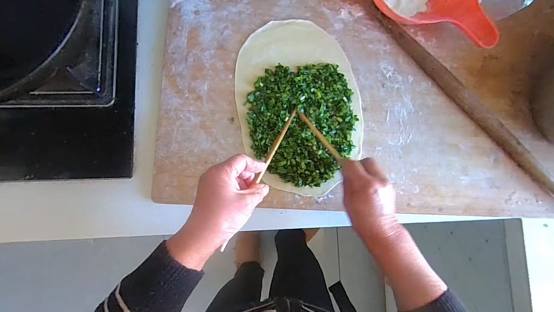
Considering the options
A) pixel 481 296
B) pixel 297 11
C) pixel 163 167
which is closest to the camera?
pixel 163 167

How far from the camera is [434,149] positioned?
1.564 ft

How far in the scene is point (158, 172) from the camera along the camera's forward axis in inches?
17.23

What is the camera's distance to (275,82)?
45.8 cm

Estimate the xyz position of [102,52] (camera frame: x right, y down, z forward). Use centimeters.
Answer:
(-30.9, -18.3, 46.0)

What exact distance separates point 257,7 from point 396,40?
266 mm

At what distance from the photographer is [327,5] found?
500mm

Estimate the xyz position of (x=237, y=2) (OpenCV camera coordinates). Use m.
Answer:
(-0.073, -0.287, 0.486)

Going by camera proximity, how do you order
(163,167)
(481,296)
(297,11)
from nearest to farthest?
(163,167)
(297,11)
(481,296)

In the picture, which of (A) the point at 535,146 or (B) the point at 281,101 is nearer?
(B) the point at 281,101

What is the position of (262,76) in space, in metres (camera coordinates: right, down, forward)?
(-0.026, -0.141, 0.462)

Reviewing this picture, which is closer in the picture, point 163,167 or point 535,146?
point 163,167

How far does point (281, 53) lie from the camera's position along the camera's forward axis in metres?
0.470

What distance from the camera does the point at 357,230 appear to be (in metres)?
0.364

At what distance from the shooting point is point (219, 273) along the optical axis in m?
1.119

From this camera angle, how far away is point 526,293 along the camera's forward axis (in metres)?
0.482

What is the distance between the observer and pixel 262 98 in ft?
1.493

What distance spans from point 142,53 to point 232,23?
0.561 ft

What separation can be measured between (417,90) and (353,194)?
26.8 centimetres

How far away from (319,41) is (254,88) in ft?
0.507

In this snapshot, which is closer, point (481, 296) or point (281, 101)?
point (281, 101)

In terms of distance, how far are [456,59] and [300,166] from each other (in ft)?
1.239

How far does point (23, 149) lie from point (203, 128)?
0.641 meters
